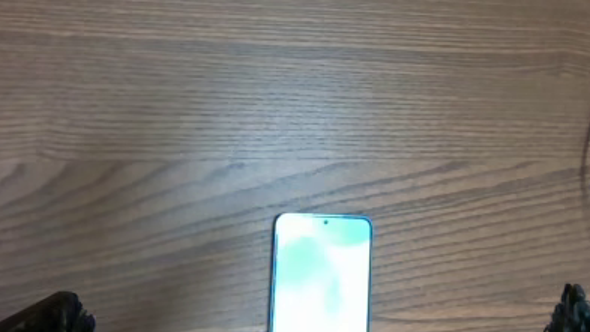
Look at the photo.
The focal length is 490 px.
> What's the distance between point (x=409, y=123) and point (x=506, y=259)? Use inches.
5.7 inches
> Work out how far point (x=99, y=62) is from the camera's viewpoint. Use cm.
35.4 centimeters
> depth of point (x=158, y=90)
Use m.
0.361 meters
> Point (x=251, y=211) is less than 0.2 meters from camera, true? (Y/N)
N
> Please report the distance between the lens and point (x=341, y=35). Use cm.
39.3 centimeters
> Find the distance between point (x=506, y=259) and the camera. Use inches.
16.1 inches
